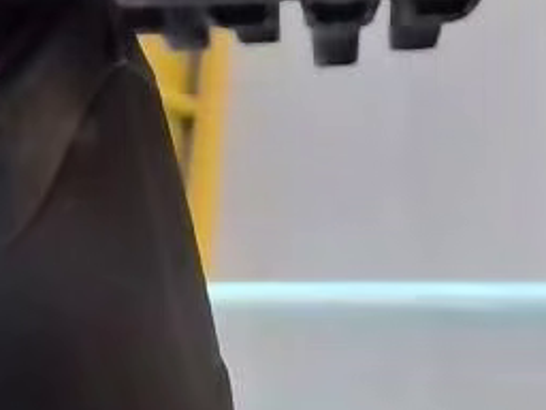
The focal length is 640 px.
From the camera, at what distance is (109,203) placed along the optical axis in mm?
70

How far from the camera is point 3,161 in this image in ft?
0.192

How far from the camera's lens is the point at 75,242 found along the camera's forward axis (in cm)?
6.7

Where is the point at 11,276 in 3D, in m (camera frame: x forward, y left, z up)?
(0.063, 0.025, -0.007)

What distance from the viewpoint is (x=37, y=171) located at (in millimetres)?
62

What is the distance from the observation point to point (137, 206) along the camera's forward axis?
7.3cm

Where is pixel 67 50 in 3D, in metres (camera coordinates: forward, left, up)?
(0.063, 0.021, 0.016)

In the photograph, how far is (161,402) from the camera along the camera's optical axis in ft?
0.261

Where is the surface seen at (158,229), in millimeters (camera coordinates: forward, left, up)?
(76, 13, -3)

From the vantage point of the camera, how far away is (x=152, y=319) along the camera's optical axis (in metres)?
0.077

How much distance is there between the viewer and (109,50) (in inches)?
2.69

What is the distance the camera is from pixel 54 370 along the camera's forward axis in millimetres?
68
